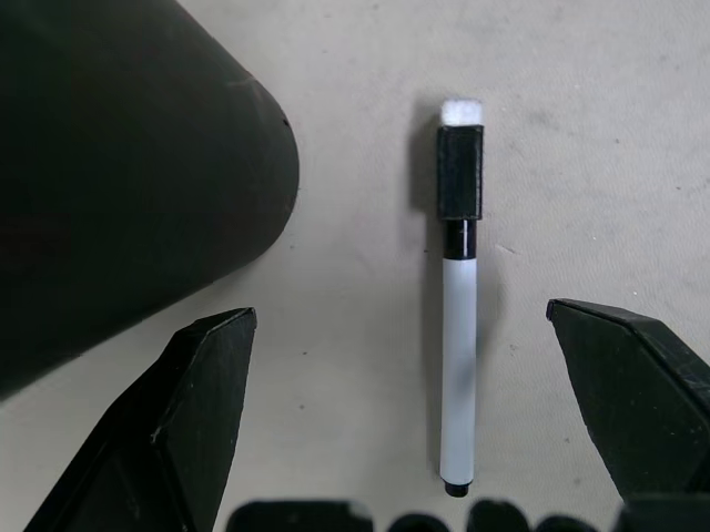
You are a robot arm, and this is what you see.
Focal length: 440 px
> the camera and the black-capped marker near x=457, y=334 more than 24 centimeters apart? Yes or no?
No.
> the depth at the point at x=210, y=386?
7.8 centimeters.
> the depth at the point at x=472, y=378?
12.2 centimeters.
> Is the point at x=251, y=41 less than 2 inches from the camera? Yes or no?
No.
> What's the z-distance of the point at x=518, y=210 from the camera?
11.9 centimeters.
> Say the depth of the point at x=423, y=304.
12.7 centimeters.
